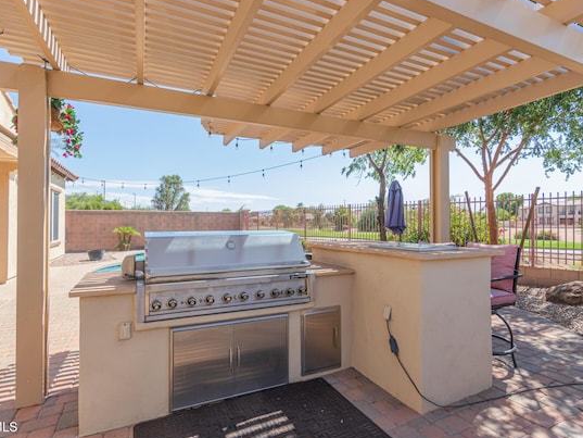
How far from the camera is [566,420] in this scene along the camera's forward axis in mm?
2387

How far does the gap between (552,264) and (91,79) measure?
27.5 feet

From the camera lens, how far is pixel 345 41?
2822 mm

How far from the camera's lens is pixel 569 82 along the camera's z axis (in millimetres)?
3270

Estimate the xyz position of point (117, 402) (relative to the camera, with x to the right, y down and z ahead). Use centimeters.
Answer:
(-125, 132, 232)

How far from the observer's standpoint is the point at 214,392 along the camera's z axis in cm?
261

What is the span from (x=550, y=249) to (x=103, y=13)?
8.12 meters

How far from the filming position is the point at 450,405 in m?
2.59

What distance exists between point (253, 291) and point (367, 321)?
1.12 m

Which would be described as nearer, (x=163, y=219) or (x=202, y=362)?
(x=202, y=362)

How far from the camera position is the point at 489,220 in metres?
7.51

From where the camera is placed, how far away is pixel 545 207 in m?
6.49

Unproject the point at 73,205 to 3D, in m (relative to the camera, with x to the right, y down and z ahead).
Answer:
(-20.13, -1.21, 29.56)

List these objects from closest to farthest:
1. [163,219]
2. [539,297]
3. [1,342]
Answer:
[1,342], [539,297], [163,219]

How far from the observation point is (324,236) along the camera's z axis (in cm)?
1147

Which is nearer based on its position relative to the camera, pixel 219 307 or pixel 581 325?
pixel 219 307

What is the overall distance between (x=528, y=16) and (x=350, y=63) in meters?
1.45

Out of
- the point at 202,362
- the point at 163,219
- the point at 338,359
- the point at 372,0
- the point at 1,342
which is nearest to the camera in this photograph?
the point at 372,0

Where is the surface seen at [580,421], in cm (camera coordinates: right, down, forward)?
(208, 146, 238)

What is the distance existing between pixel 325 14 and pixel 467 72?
176 cm

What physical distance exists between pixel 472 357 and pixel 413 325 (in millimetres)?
705

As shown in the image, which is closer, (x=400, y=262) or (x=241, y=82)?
(x=400, y=262)

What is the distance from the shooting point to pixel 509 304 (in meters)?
3.44
